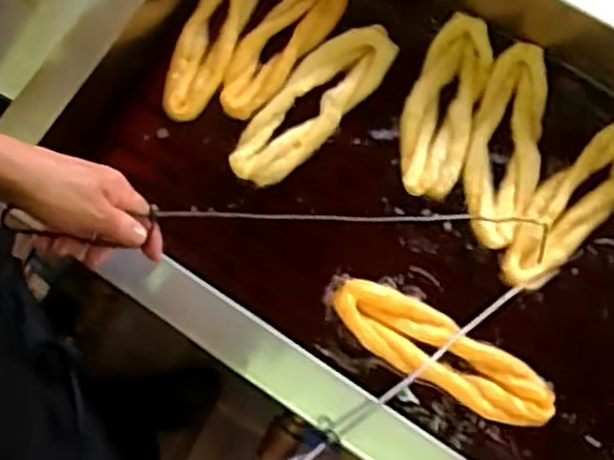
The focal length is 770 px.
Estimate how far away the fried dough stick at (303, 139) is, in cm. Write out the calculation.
Opposite edges: (382, 27), (239, 179)
True span ≈ 26.1 cm
Apparent span = √((382 − 239)² + (179 − 27)²) = 209 px
Depth = focal length × true span ÷ apparent span = 770 × 26.1 ÷ 209 = 96.2 cm
